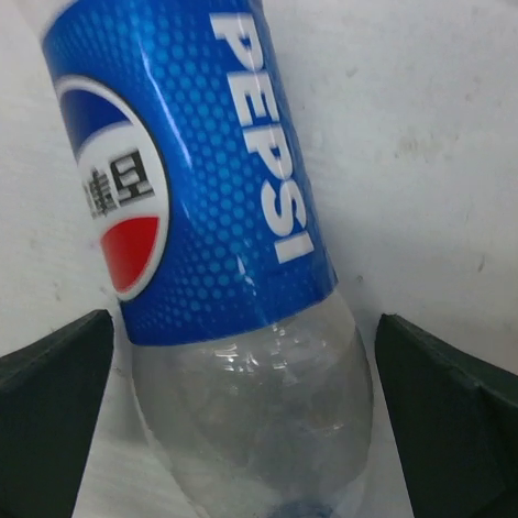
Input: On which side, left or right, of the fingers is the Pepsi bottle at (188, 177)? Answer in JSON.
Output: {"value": "left"}
